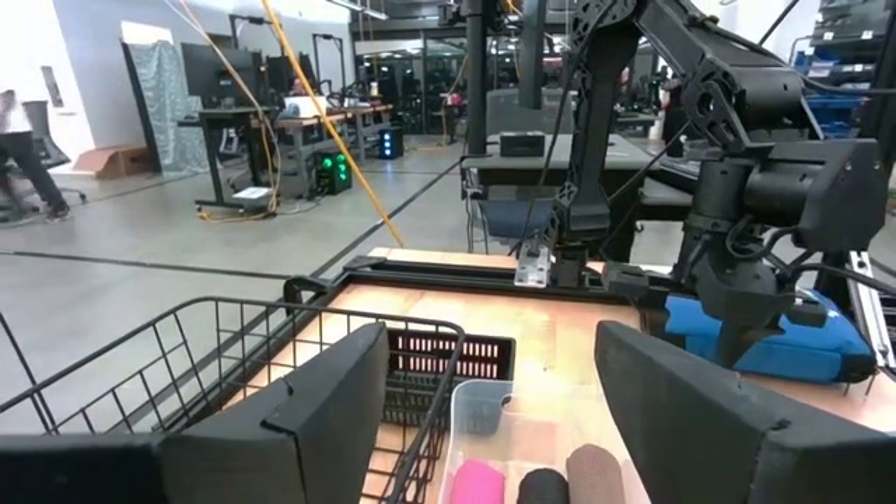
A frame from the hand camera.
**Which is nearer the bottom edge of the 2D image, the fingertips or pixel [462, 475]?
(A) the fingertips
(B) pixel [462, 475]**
B

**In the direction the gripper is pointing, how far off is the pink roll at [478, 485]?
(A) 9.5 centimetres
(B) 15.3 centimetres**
B

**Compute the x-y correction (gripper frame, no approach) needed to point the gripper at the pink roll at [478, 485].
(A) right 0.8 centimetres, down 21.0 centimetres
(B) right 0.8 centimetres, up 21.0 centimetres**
A

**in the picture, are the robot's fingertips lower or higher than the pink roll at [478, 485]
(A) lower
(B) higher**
B

